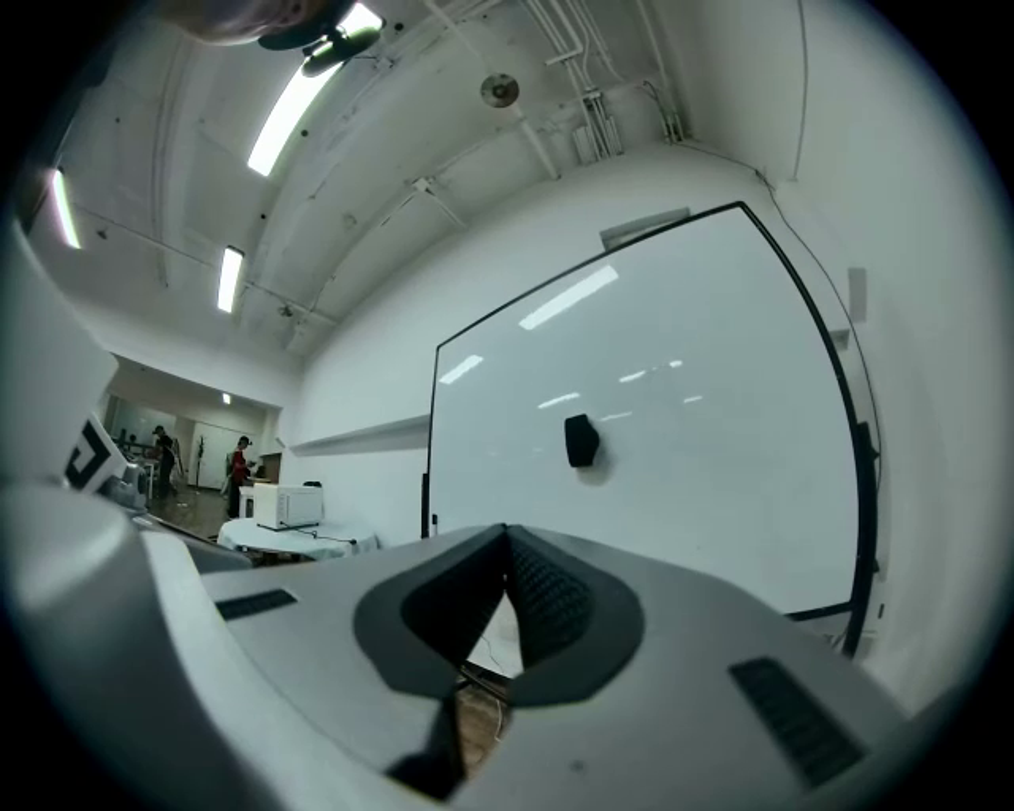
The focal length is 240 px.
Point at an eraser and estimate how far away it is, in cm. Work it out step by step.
Location: (580, 442)
Edge pixels: (579, 416), (585, 468)
Span in the image = √((585 − 579)² + (468 − 416)²) = 52 px
Real span ≈ 11.1 cm
Depth = focal length × real span ÷ span in the image = 240 × 11.1 ÷ 52 = 51.2 cm
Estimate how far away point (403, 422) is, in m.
1.422
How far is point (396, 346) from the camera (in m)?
1.679
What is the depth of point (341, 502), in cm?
185.7
